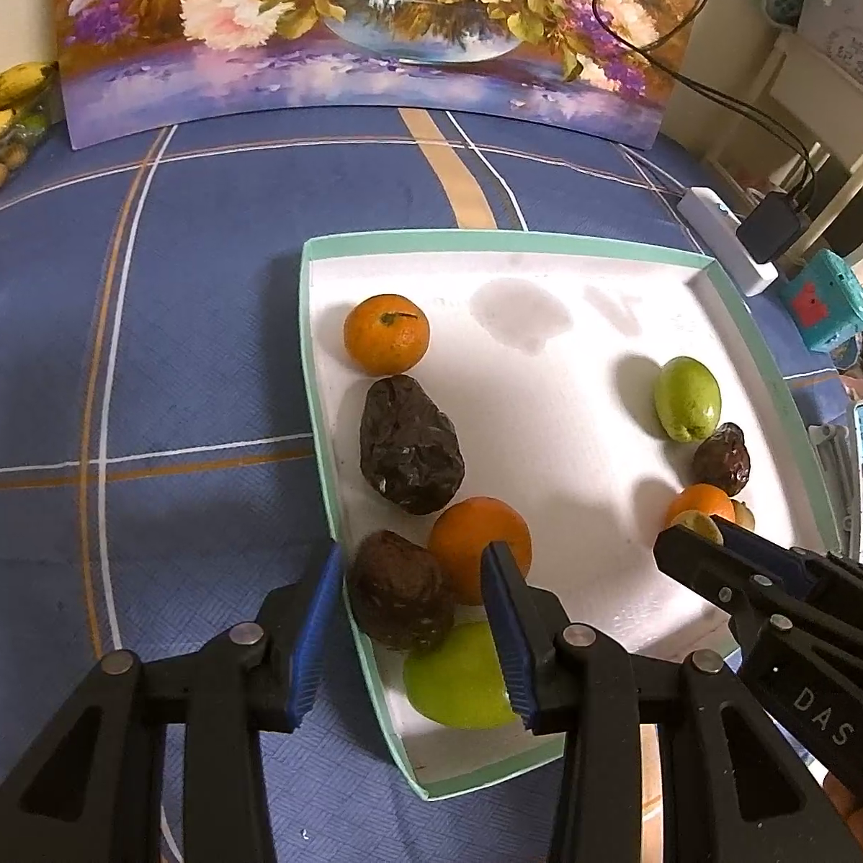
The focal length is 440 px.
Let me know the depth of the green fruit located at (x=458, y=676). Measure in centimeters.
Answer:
11.9 centimeters
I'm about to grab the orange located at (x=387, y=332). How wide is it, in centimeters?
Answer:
3.6 centimeters
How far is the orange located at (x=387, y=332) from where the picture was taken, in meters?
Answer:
0.171 meters
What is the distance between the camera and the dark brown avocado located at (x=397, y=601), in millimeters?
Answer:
119 millimeters
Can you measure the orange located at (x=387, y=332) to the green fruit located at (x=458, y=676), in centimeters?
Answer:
12.7 centimeters
